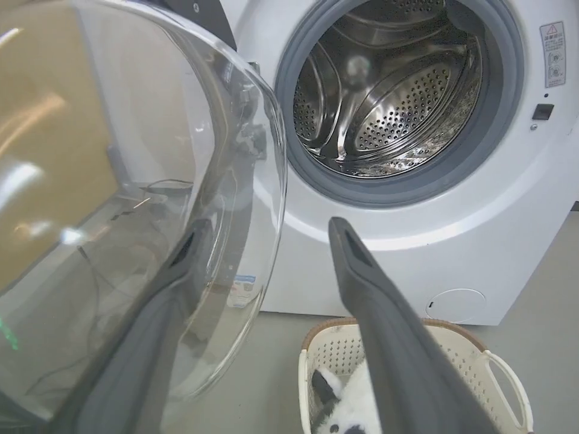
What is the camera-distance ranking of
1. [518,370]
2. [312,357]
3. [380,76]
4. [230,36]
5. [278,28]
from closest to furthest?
[230,36] → [278,28] → [312,357] → [518,370] → [380,76]

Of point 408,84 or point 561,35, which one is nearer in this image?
point 561,35

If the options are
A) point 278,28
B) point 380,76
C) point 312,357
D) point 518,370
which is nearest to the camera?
point 278,28

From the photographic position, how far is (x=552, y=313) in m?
0.71

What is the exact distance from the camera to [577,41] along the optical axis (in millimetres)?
355

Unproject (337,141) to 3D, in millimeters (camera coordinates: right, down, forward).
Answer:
(137, -217, 854)

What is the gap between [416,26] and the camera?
0.67 m

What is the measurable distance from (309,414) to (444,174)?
0.42m

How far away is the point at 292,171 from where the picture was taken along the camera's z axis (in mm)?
496

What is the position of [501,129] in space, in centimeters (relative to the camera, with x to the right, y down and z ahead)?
(31.0, -12.7, 43.2)

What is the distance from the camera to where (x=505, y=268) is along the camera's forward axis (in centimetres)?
55.9

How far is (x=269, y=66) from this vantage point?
407mm

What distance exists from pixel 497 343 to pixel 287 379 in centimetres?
46.4

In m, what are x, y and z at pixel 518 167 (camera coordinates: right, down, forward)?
(0.356, -0.077, 0.461)

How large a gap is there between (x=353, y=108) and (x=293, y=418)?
2.380 ft

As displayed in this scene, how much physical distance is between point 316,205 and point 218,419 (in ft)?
1.42

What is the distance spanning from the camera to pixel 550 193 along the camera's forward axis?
18.20 inches

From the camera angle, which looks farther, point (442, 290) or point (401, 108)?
point (401, 108)

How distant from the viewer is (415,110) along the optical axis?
0.78 metres

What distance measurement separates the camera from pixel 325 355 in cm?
55.4

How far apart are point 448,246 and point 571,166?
0.21m

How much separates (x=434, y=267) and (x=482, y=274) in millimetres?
93
